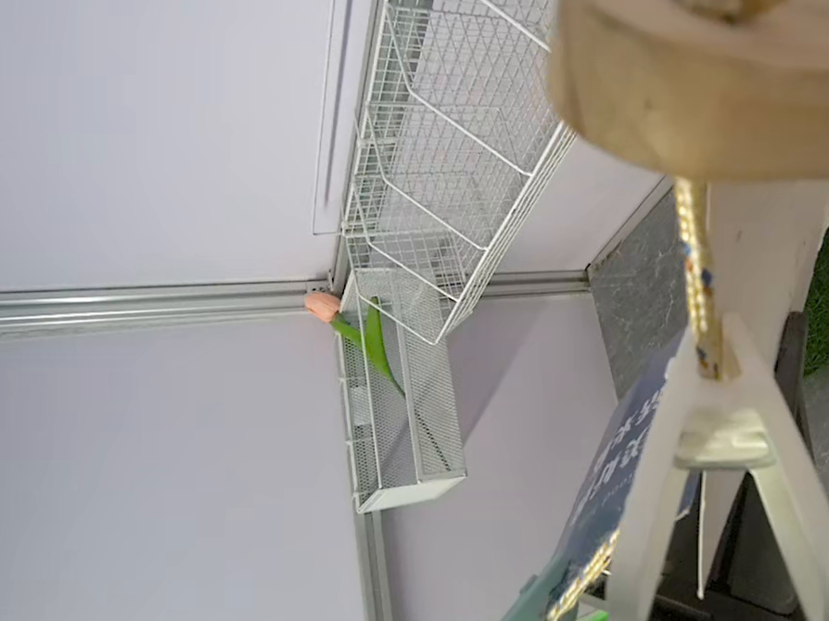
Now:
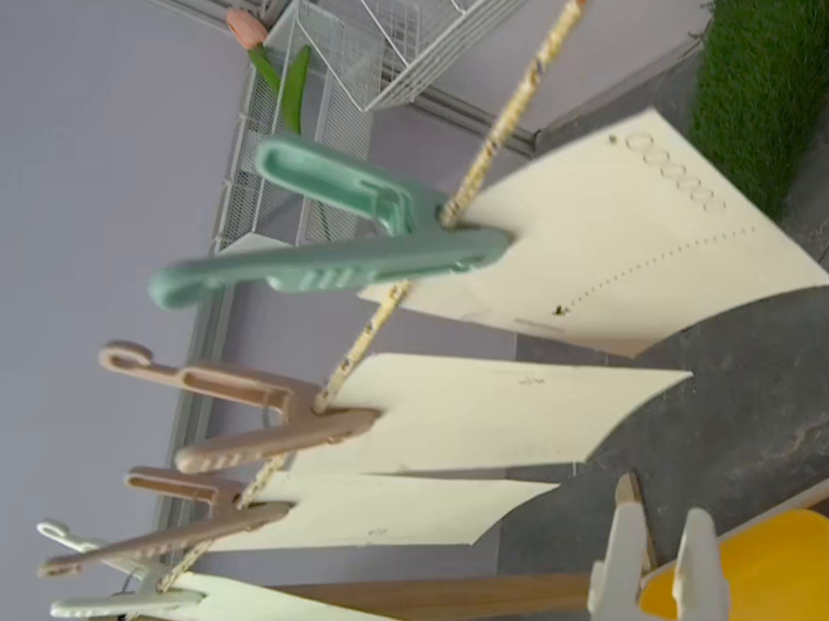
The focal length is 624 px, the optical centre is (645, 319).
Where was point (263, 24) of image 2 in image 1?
[335, 295]
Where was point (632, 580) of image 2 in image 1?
moved
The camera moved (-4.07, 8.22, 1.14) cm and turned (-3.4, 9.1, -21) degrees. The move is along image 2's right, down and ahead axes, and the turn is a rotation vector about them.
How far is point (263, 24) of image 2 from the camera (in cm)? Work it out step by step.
In image 1: (335, 295)
Lens distortion: small, but non-square pixels can throw off triangulation
Depth by eye ≈ 77.2 cm
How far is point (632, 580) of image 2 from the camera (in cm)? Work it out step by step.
In image 1: it moved, so can't triangulate
Depth by eye ≈ 9.0 cm
